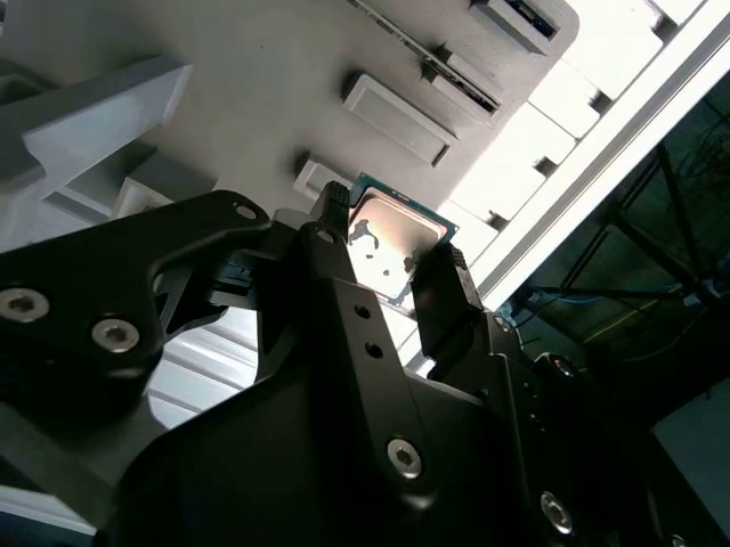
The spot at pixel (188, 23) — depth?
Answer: Somewhere near 0.200 metres.
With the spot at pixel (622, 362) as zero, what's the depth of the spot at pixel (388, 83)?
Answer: Around -1.225 metres, I think.
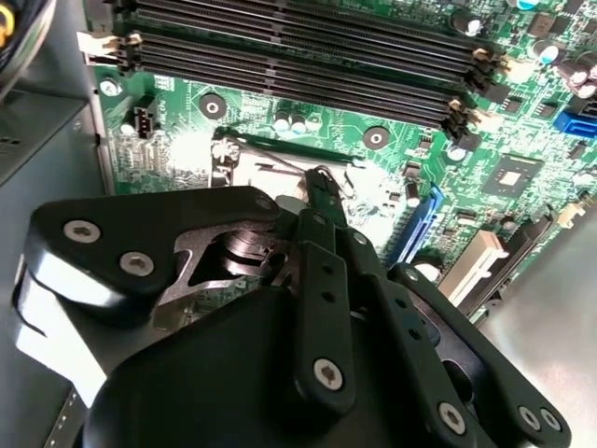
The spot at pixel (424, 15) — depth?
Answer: Somewhere near 0.135 metres.
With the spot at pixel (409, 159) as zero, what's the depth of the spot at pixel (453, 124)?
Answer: Around -0.027 metres, I think.
